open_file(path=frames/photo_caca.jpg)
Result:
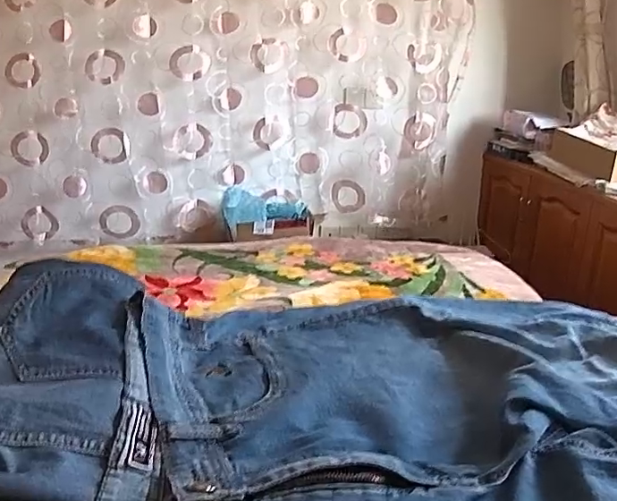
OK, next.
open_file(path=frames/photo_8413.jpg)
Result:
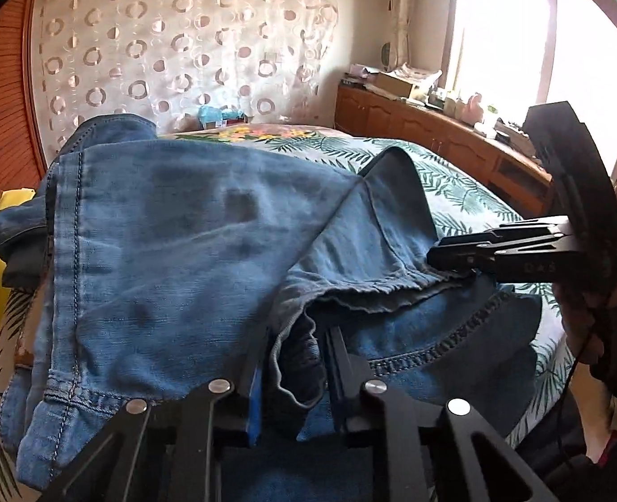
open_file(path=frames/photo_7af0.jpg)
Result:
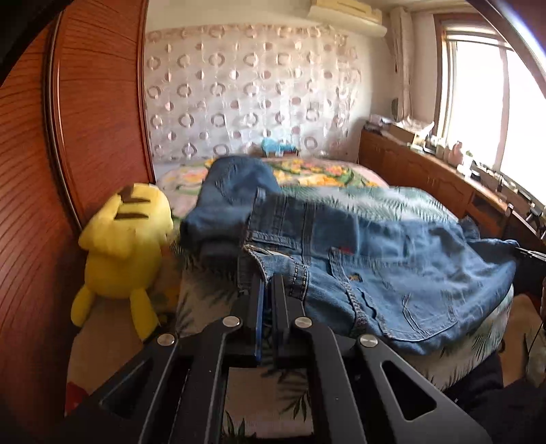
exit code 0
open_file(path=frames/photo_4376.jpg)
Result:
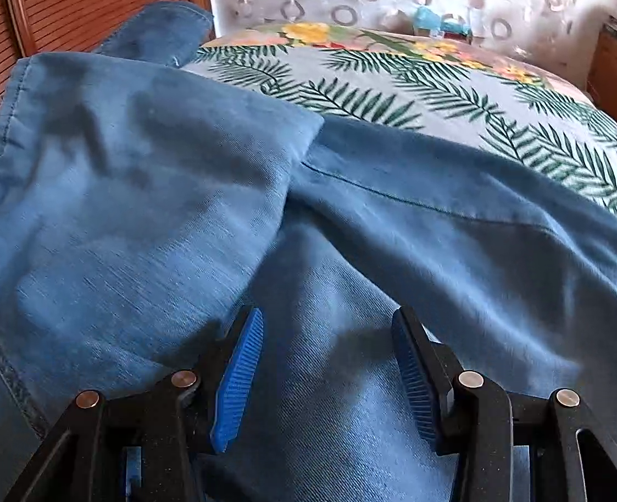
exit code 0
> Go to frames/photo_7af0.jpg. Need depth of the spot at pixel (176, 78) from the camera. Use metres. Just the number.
1.41
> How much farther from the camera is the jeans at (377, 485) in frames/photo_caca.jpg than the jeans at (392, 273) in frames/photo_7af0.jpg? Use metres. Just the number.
0.05
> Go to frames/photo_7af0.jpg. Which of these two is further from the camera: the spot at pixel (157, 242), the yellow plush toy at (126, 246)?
spot at pixel (157, 242)
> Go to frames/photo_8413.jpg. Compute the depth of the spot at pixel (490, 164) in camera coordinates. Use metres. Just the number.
1.10
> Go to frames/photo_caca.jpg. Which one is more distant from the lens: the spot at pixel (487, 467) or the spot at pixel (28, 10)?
spot at pixel (28, 10)
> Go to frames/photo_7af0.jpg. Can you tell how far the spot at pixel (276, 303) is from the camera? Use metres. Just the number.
0.09
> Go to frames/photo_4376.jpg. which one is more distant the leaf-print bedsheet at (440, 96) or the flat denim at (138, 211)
leaf-print bedsheet
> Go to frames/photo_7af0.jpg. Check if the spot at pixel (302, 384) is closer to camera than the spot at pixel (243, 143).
yep
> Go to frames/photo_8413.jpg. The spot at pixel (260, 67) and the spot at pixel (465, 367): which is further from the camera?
spot at pixel (260, 67)
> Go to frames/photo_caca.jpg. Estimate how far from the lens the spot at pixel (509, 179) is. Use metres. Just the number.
2.18
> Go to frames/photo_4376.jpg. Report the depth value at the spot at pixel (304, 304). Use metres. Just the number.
0.12
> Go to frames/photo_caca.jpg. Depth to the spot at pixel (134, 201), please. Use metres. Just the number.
2.05
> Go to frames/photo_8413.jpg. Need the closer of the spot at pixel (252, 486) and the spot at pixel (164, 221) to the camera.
spot at pixel (252, 486)
